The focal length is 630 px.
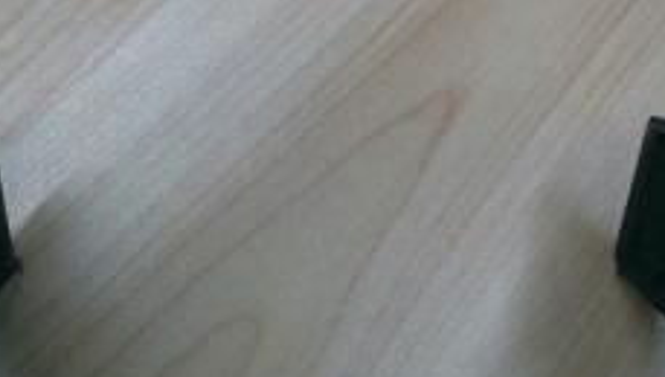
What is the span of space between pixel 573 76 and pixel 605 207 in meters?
0.023

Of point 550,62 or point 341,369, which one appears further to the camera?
point 550,62

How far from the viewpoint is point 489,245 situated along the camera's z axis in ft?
0.324

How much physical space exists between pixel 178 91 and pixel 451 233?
0.162 feet

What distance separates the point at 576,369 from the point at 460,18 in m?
0.060

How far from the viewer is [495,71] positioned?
110 mm

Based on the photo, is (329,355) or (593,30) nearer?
(329,355)

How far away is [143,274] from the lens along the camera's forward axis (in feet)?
0.301

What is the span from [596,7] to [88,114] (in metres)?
0.091

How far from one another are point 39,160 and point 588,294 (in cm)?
8.6

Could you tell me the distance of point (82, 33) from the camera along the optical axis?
0.104 meters

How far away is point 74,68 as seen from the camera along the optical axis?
102 mm

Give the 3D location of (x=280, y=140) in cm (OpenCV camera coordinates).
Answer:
(-0.9, -0.8, 10.1)

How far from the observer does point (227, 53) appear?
0.106 metres

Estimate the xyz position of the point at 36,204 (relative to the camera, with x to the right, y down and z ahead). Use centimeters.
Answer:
(-4.6, 0.3, 9.3)

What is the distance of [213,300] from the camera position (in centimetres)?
9.2

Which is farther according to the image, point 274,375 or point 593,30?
point 593,30

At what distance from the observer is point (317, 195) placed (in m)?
0.099

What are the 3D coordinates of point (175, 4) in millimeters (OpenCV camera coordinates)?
(-28, -33, 108)

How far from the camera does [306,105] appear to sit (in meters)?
0.104

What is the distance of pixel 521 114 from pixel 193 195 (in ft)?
0.181
